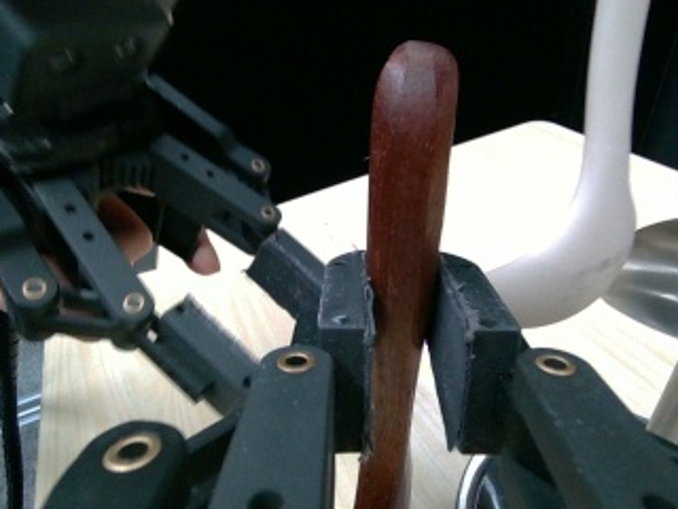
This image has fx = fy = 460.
The brown wooden spoon at <403, 223> is how far from the camera?
8.2 cm
What's the range from the camera to the surface at <30, 147>?
12.7 cm
am i right that the surface at <509, 170> is further from camera than the surface at <592, 158>
True or false?
true
Please determine how far apart the surface at <634, 406> and the brown wooden spoon at <403, 223> are.
26.2 cm
Find which of the surface at <676, 147> and the surface at <634, 406> lies farther from the camera.
the surface at <676, 147>
Quick check: how far is the surface at <579, 376> from the surface at <509, 170>?
46.7 cm
